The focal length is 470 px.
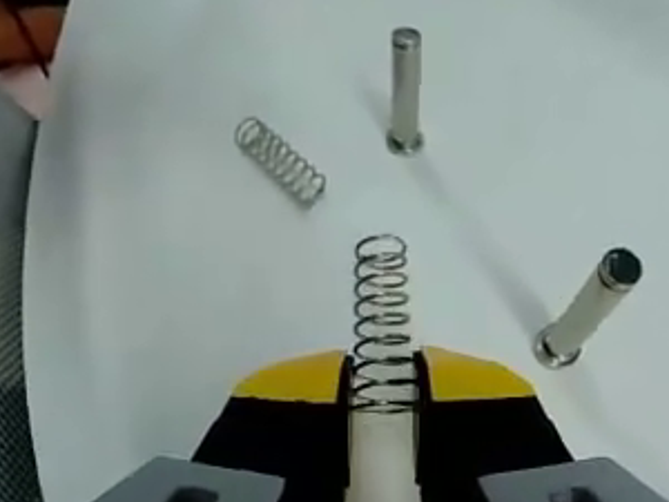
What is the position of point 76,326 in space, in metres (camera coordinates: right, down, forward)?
(-0.105, 0.036, 0.174)

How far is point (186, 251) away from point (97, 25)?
0.25 m

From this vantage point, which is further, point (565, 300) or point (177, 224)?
point (177, 224)

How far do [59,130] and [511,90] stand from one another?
0.861 feet

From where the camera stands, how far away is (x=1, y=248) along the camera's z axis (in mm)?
195

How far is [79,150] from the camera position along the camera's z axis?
231 millimetres

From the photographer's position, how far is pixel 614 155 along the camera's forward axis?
0.20 metres

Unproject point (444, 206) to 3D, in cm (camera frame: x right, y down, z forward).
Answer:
(4.6, -1.8, 19.3)

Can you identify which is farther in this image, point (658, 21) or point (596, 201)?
point (658, 21)

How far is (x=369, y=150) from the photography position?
21.3cm

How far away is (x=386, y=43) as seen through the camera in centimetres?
26.0

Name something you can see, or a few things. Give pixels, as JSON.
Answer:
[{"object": "spring", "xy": [380, 302]}]

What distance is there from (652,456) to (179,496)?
0.15 metres

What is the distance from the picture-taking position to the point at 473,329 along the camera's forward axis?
0.534 ft

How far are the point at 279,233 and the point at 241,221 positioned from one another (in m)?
0.02

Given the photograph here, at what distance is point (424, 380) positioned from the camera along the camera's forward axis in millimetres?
99

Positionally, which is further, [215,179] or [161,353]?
[215,179]

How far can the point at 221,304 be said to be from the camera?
0.579 feet
